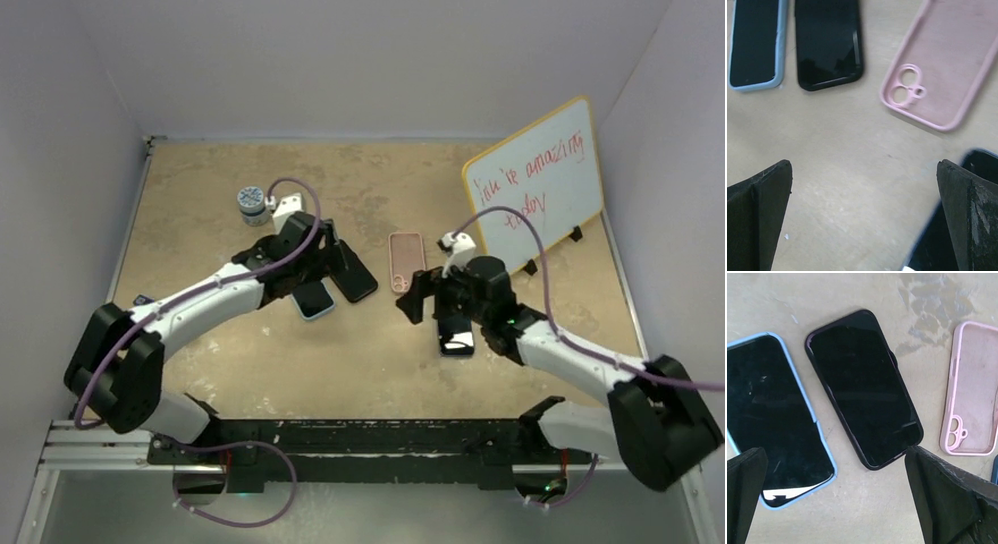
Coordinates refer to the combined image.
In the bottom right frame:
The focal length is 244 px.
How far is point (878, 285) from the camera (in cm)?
24.2
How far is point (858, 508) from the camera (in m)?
0.259
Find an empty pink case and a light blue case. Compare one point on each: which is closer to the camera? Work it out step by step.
Empty pink case: pixel (976, 389), depth ≈ 28.6 cm
Light blue case: pixel (765, 420), depth ≈ 21.0 cm
Compare the depths: 21.0 < 28.6
Closer: light blue case
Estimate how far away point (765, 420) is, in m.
0.210
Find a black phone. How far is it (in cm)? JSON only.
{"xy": [864, 389], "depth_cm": 23.7}
